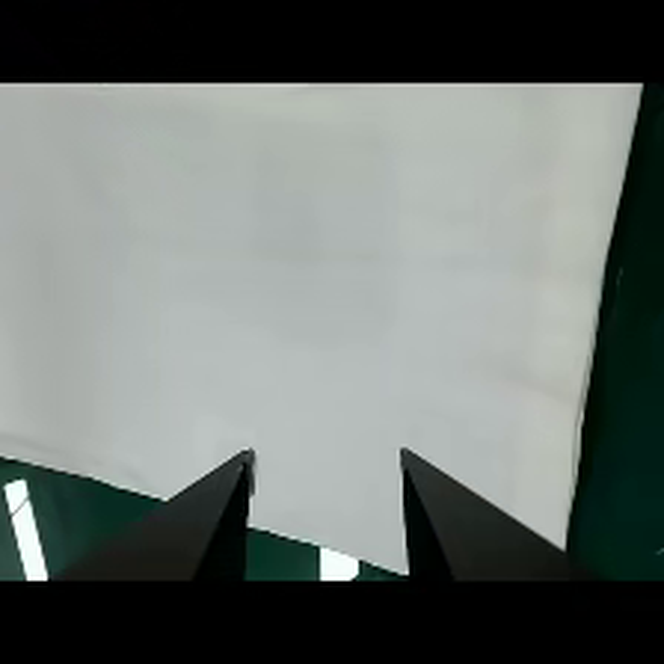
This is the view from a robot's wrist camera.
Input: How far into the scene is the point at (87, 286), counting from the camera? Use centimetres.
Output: ~34.6 cm
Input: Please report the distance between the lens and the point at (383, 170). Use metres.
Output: ~0.261 m
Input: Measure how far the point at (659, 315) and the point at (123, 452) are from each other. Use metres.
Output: ~0.278 m
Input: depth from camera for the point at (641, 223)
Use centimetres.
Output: ~23.4 cm
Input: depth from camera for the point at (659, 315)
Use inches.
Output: ~9.6 in
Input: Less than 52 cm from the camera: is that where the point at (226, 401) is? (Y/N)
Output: Y
